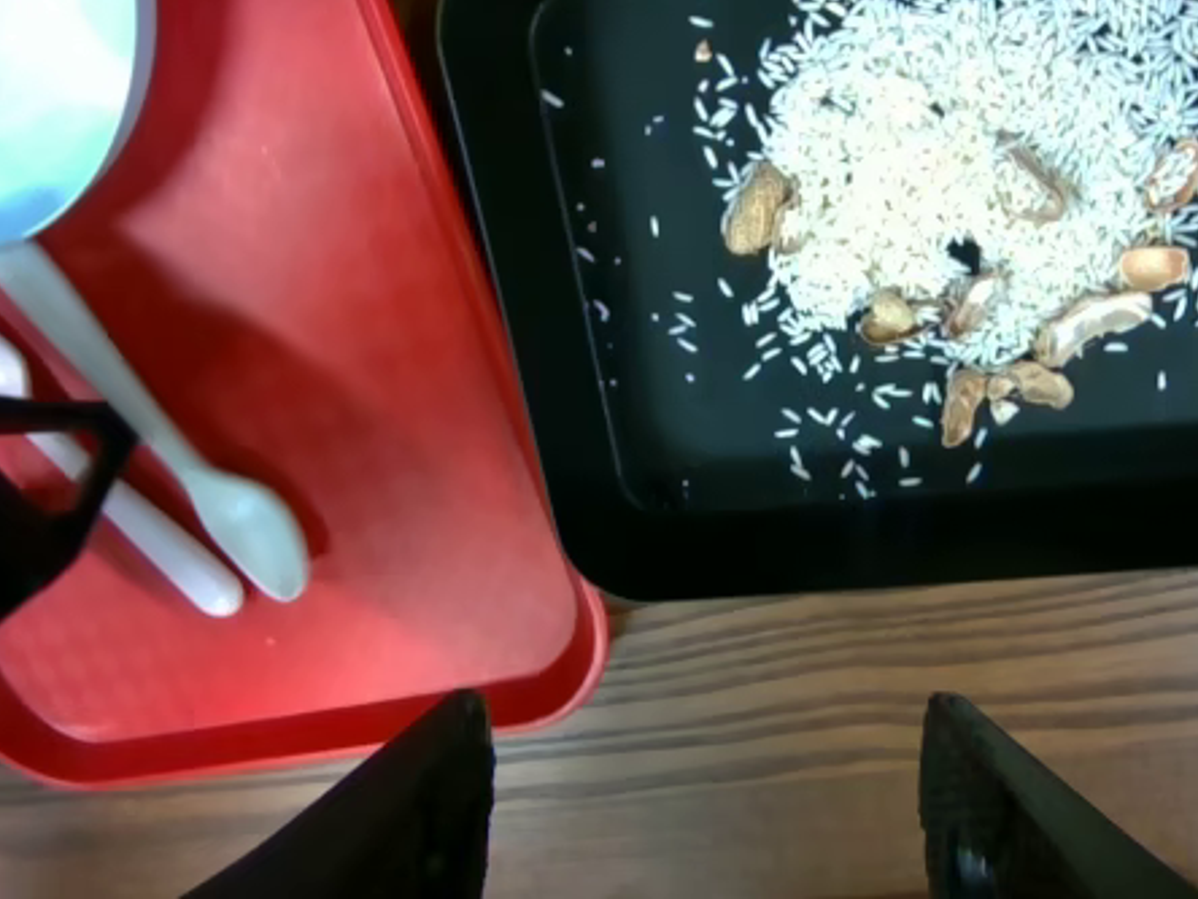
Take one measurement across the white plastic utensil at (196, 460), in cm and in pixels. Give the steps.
Real span ≈ 14.9 cm
Endpoints: (9, 247), (304, 584)
Span in the image = √((304 - 9)² + (584 - 247)²) = 448 px
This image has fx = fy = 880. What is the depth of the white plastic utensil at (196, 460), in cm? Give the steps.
Depth = focal length × real span / span in the image = 880 × 14.9 / 448 = 29.3 cm
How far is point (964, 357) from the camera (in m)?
0.258
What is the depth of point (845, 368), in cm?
26.6
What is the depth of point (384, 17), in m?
0.237
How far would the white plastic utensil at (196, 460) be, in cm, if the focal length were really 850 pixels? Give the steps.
Depth = focal length × real span / span in the image = 850 × 14.9 / 448 = 28.3 cm
